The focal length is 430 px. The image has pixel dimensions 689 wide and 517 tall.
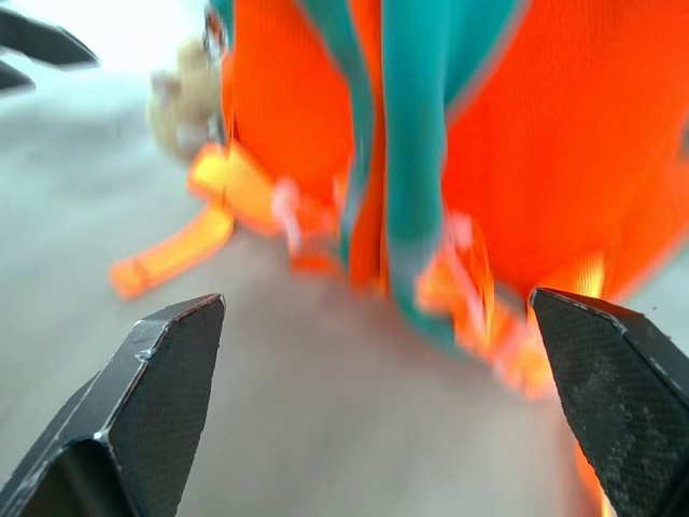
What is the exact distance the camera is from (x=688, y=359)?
65 mm

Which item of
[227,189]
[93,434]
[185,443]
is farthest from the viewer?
[227,189]

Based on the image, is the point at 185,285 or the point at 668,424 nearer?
the point at 668,424

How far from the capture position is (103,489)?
5.9 cm

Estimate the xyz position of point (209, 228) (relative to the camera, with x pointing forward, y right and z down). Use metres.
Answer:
(0.251, -0.076, -0.017)

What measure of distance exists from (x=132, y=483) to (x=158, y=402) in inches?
0.47

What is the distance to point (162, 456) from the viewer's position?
0.069m

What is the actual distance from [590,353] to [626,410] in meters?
0.012

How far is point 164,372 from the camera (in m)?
0.071

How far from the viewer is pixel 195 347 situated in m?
0.085

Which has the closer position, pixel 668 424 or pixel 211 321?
pixel 668 424

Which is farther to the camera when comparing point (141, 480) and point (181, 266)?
point (181, 266)

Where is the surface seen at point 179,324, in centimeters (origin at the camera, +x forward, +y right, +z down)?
(7.7, -2.9, 1.2)

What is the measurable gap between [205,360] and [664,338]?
85 millimetres

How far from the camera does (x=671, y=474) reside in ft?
0.200

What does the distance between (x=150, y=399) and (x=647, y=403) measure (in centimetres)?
7.7

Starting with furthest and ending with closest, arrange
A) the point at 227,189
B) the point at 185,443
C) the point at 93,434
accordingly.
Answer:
the point at 227,189 → the point at 185,443 → the point at 93,434

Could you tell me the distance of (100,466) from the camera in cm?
5.8

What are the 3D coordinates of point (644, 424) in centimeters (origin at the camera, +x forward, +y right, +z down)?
(6.5, 4.7, 2.6)

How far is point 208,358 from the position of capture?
92 millimetres

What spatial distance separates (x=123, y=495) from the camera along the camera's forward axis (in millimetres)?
60

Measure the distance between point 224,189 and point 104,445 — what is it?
188 millimetres

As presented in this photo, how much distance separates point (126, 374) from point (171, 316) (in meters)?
0.017
